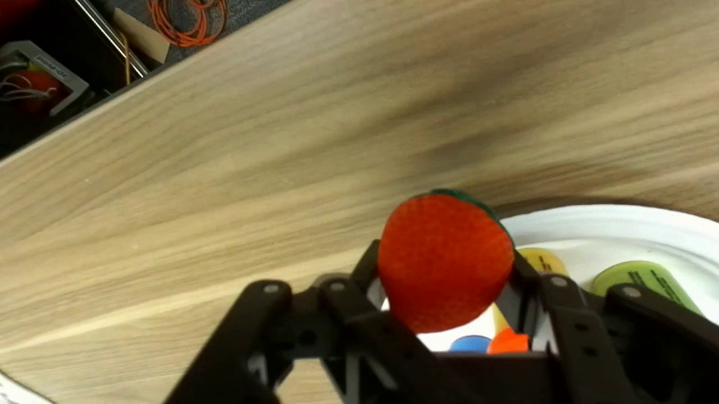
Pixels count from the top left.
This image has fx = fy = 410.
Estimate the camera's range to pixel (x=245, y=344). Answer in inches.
It's roughly 3.7 inches from the lens.

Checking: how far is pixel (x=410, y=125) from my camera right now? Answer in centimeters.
Around 18.0 centimeters.

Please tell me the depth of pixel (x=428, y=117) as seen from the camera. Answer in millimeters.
About 176 millimeters from the camera.

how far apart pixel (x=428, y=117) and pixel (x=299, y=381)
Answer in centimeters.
About 11.6 centimeters apart.

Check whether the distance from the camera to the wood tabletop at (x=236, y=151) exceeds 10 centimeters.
yes

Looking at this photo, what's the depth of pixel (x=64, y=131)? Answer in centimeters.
It's roughly 21.0 centimeters from the lens.

